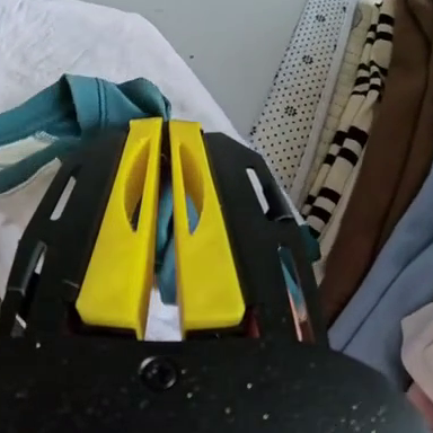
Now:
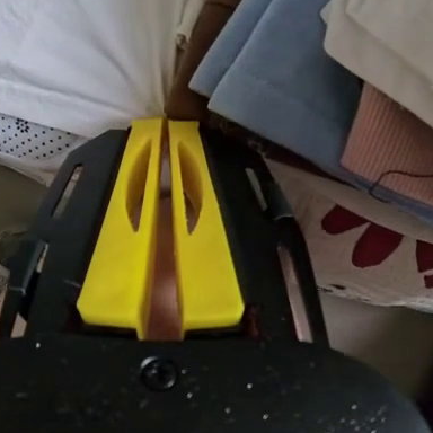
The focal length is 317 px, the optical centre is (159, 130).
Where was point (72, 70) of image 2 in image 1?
hidden
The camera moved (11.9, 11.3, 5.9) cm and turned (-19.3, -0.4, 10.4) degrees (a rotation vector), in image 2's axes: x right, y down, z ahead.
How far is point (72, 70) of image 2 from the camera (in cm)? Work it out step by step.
Match in image 1: hidden, so can't triangulate
Depth by eye ≈ 21.2 cm
